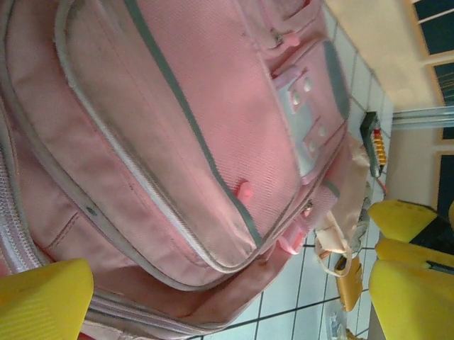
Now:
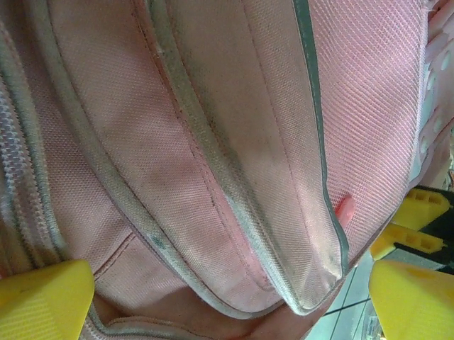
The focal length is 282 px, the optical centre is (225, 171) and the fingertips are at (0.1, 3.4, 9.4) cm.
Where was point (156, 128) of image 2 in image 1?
[81, 137]
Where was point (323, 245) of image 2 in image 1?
[225, 214]
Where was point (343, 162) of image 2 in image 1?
[231, 156]
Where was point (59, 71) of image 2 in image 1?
[16, 106]
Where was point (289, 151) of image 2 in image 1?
[175, 142]
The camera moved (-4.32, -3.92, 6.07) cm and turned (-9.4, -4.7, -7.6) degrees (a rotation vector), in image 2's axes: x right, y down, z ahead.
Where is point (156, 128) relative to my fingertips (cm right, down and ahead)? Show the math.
Same point in image 1: (81, 137)
Lens distortion: small
Corrected for the turn = (81, 137) rotated by (9.4, 4.7, 7.6) degrees = (113, 73)
Disparity in y = 73 - 128 = -55 px
Pixels from centre = 73 - 171 = -98 px
Depth = (focal length * move down - pixels from centre * move ahead) / disparity = (282 * (-3.92) - (-98) * 6.07) / (-55) = (-1105.44 - (-594.86)) / (-55) = -510.58 / (-55) = 9.3 cm
Right of the camera = (x - centre x) * depth / focal length = (156 - 225) * 9.3 / 282 = -2.3 cm
Down from the camera = (y - centre y) * depth / focal length = (128 - 171) * 9.3 / 282 = -1.4 cm
Offset = (right, down, depth) - fingertips = (-2.3, -1.4, 9.3) - (0.1, 3.4, 9.4) = (-2.4, -4.8, -0.1) cm
Between the fingers? no
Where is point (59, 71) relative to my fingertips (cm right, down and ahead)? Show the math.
Same point in image 1: (16, 106)
Lens distortion: small
Corrected for the turn = (16, 106) rotated by (9.4, 4.7, 7.6) degrees = (52, 34)
Disparity in y = 34 - 71 = -37 px
Pixels from centre = 34 - 171 = -137 px
Depth = (focal length * move down - pixels from centre * move ahead) / disparity = (282 * (-3.92) - (-137) * 6.07) / (-37) = (-1105.44 - (-831.59)) / (-37) = -273.85 / (-37) = 7.4 cm
Right of the camera = (x - centre x) * depth / focal length = (59 - 225) * 7.4 / 282 = -4.4 cm
Down from the camera = (y - centre y) * depth / focal length = (71 - 171) * 7.4 / 282 = -2.6 cm
Offset = (right, down, depth) - fingertips = (-4.4, -2.6, 7.4) - (0.1, 3.4, 9.4) = (-4.5, -6.0, -2.0) cm
Between the fingers? no
